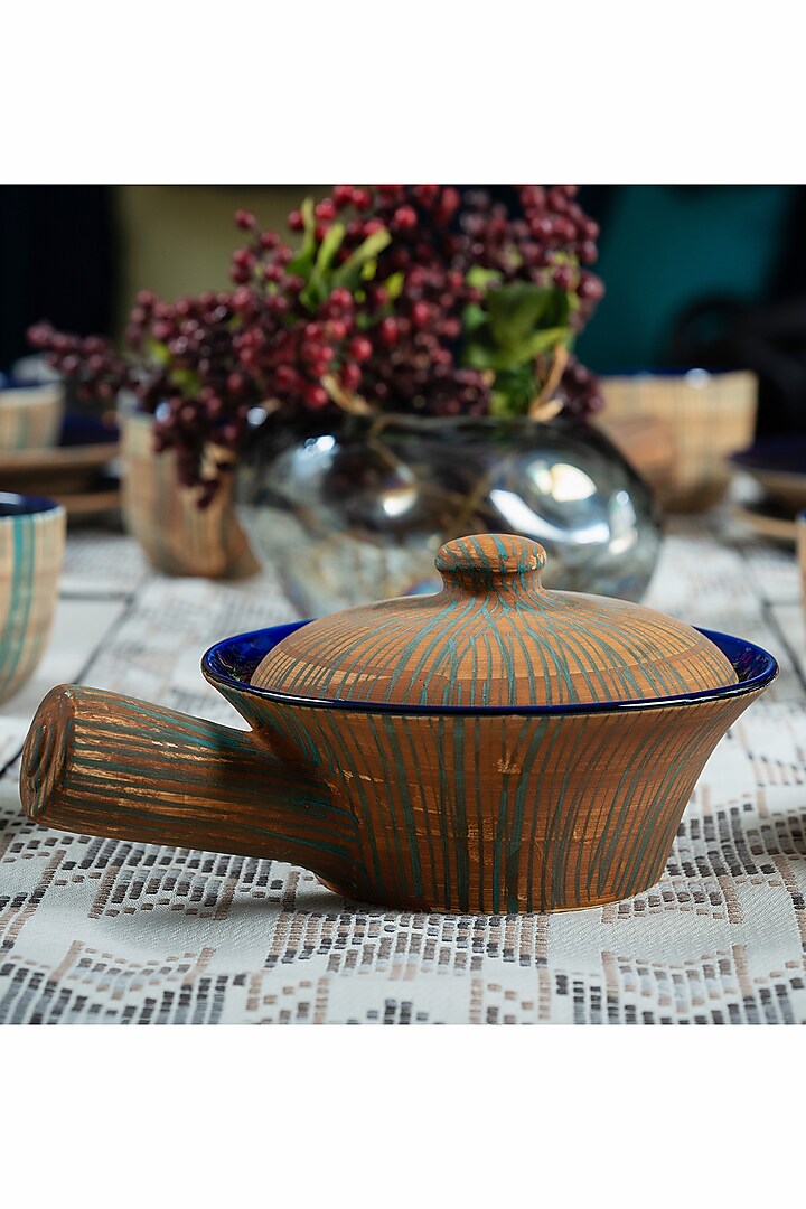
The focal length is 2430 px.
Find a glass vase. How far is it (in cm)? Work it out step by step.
Pixel: (440, 496)
Edges: (241, 503), (654, 503)
Apparent span = 654 - 241 = 413 px
Actual span ≈ 19.5 cm
Distance from the camera = focal length · actual span / apparent span = 2430 · 19.5 / 413 = 114.7 cm
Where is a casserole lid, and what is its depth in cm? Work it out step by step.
Pixel: (495, 643)
Edges: (259, 664), (712, 643)
Apparent span = √((712 - 259)² + (664 - 643)²) = 453 px
Actual span ≈ 14.8 cm
Distance from the camera = focal length · actual span / apparent span = 2430 · 14.8 / 453 = 79.4 cm
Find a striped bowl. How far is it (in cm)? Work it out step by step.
Pixel: (487, 787)
Edges: (279, 802), (690, 787)
Apparent span = √((690 - 279)² + (802 - 787)²) = 411 px
Actual span ≈ 13.4 cm
Distance from the camera = focal length · actual span / apparent span = 2430 · 13.4 / 411 = 79.2 cm
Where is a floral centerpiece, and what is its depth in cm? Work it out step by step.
Pixel: (367, 340)
Edges: (82, 389), (599, 287)
Apparent span = √((599 - 82)² + (389 - 287)²) = 527 px
Actual span ≈ 25.8 cm
Distance from the camera = focal length · actual span / apparent span = 2430 · 25.8 / 527 = 119.0 cm
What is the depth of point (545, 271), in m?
1.202
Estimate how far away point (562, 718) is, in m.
0.759
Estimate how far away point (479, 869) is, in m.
0.794
